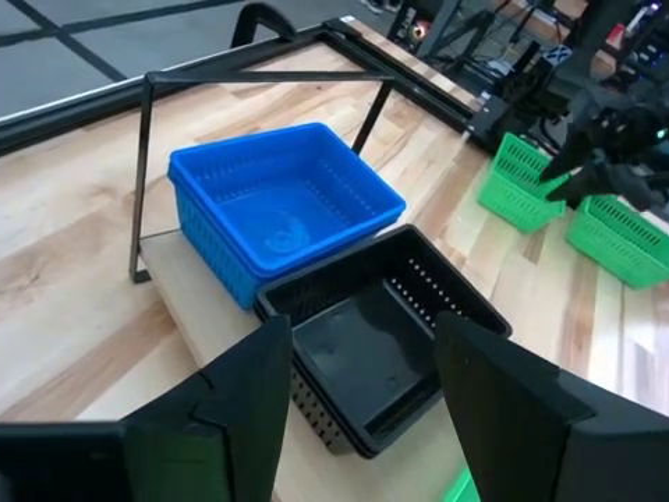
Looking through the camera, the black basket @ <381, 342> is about 36.0 cm away.
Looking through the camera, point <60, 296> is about 32.9 cm away.
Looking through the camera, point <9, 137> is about 38.6 cm away.
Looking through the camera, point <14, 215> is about 35.5 cm away.
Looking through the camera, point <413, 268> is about 37.2 cm away.
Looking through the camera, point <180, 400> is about 6.3 cm away.
